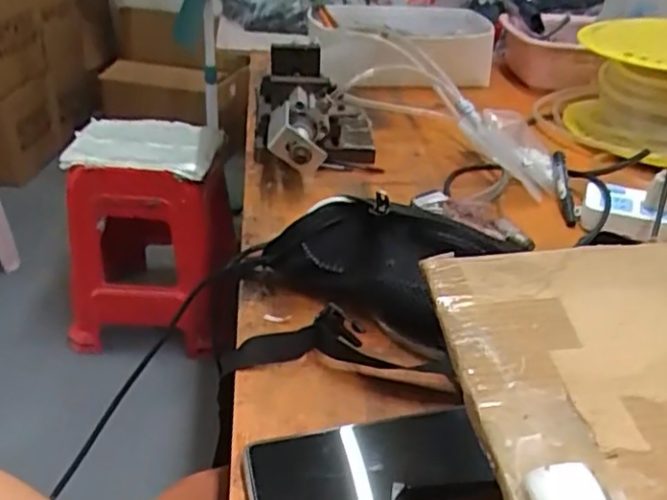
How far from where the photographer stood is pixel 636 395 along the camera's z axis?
28.4cm

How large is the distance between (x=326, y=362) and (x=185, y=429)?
126.1cm

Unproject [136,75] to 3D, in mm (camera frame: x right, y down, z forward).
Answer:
(-771, -683, 2711)

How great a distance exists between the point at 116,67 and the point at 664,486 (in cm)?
272.1

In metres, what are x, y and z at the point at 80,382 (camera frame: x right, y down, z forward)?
(-0.772, 0.409, 2.047)

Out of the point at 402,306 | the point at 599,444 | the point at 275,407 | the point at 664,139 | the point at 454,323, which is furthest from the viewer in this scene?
the point at 664,139

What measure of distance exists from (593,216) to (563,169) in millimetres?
101

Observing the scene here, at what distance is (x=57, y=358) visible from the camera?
6.723ft

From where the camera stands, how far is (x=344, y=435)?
1.426 feet

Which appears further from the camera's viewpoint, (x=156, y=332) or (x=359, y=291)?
(x=156, y=332)

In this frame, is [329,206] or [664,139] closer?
[329,206]

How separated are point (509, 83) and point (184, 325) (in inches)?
37.03

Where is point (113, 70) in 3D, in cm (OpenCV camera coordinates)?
(-83.8, -68.3, 264.5)

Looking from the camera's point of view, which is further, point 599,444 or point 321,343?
point 321,343

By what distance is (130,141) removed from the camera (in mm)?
1648

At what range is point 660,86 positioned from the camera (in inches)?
33.48

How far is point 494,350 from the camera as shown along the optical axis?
0.317m

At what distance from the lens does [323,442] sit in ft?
1.423

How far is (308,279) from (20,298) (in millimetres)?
1754

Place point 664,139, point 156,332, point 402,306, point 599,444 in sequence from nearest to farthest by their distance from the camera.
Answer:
point 599,444, point 402,306, point 664,139, point 156,332

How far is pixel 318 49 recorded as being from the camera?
101.9 centimetres

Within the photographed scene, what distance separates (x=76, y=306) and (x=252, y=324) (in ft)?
4.133

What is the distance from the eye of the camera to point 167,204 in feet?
5.013
